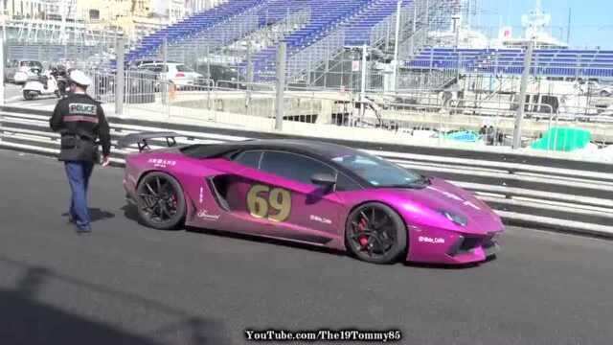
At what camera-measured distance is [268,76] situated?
27.0 m

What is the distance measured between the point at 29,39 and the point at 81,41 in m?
6.07

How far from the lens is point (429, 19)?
3522cm

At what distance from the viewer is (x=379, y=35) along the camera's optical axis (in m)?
32.1

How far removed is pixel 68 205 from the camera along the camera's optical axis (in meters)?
8.38

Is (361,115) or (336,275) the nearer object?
(336,275)

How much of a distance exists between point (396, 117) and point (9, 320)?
13.0 meters

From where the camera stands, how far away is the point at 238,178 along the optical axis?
6965 mm

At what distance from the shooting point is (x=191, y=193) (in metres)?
7.11

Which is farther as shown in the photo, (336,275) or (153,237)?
(153,237)

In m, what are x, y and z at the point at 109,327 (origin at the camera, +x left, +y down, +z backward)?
(1.29, 1.01, -4.46)

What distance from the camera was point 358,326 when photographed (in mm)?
4641

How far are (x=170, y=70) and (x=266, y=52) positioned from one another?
5911mm

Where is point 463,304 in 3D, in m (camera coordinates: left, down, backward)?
(-1.20, 1.01, -5.23)

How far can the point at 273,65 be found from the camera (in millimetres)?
28688

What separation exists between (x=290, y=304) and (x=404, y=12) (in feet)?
99.7

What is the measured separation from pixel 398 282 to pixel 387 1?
1272 inches

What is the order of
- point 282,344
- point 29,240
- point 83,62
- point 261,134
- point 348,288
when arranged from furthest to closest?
point 83,62 → point 261,134 → point 29,240 → point 348,288 → point 282,344

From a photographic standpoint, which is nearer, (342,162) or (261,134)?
(342,162)

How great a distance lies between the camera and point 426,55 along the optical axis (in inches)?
1230

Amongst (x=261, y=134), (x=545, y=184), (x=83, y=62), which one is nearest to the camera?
(x=545, y=184)

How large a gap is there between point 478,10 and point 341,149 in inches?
1185

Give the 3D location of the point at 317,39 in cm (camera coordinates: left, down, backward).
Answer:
(-52, -629, -3225)
